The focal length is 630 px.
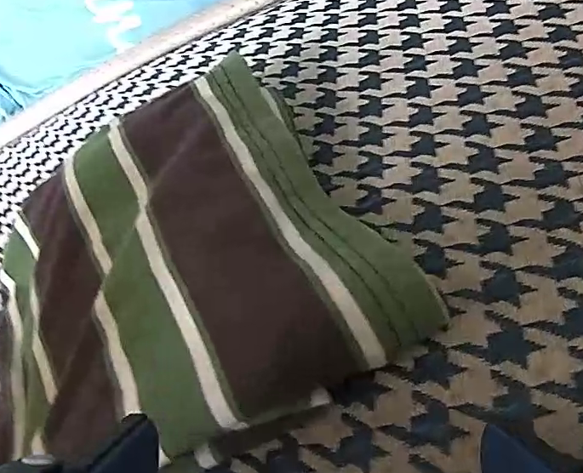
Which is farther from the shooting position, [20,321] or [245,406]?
[20,321]

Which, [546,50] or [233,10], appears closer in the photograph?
[546,50]

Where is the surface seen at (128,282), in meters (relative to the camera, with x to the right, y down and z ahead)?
(-0.062, 0.017, 0.238)

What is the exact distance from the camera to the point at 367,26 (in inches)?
14.17

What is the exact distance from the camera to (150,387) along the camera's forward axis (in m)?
0.209

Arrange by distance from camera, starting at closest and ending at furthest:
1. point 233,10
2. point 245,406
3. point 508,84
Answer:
1. point 245,406
2. point 508,84
3. point 233,10

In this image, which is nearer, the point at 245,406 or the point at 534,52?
the point at 245,406

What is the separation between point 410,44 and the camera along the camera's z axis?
1.068 ft

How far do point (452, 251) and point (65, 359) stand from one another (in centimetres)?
15.8

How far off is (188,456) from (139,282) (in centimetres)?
6.8

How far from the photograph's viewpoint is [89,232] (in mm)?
275

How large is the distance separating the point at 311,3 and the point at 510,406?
33.8 cm

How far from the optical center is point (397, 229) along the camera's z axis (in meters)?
0.240

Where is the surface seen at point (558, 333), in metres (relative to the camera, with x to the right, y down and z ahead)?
(0.078, 0.027, 0.172)

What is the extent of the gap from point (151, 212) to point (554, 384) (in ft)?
0.549

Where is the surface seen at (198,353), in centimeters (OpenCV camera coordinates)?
(-3.1, 3.8, 20.7)

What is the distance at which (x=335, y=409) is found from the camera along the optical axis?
19.6 centimetres

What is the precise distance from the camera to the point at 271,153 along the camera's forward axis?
0.884ft

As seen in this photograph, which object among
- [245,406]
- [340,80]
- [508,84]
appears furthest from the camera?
[340,80]

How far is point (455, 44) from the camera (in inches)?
11.97

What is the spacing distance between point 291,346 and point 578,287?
9.1 cm

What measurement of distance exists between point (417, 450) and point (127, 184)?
6.96 inches

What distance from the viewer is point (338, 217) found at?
0.237m
